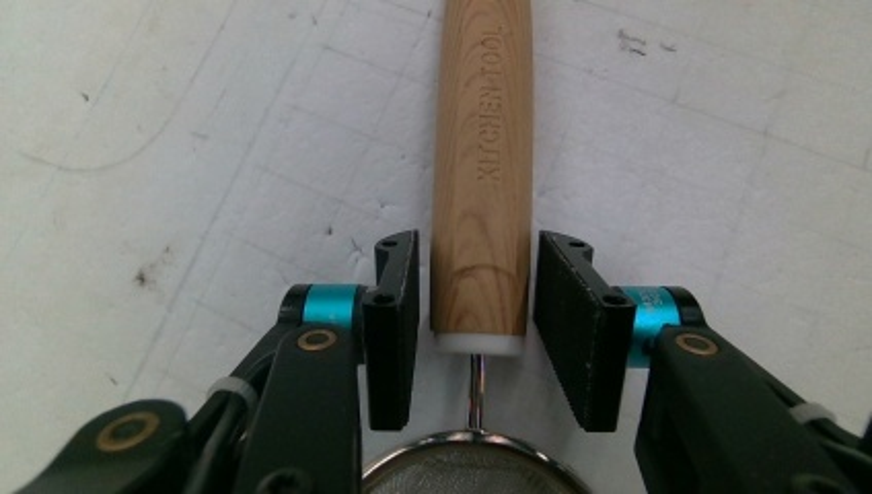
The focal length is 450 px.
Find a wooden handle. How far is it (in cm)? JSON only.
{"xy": [482, 178], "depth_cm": 9.9}
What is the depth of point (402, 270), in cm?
8.1
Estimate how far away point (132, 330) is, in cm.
11.7
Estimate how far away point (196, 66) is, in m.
0.129
